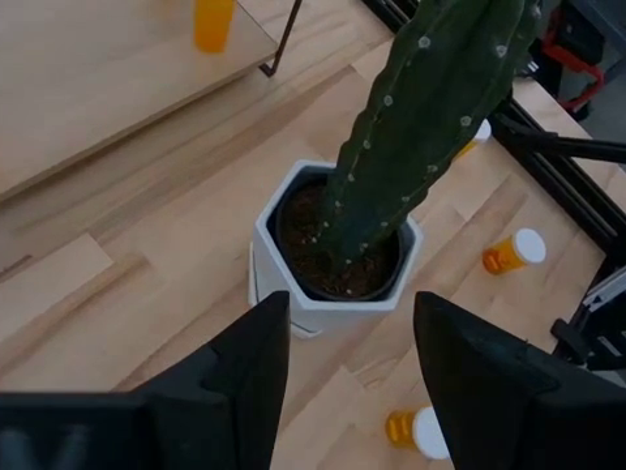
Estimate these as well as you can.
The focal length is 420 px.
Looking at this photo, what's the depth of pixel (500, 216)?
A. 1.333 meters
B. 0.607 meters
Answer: B
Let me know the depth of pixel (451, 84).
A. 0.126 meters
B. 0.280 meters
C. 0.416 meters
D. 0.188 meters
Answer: D
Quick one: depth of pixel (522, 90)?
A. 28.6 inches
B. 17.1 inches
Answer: A
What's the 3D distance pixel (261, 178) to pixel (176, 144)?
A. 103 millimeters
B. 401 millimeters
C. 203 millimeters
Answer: A
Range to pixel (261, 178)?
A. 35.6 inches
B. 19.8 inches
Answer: B
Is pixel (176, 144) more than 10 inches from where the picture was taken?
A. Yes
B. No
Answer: A
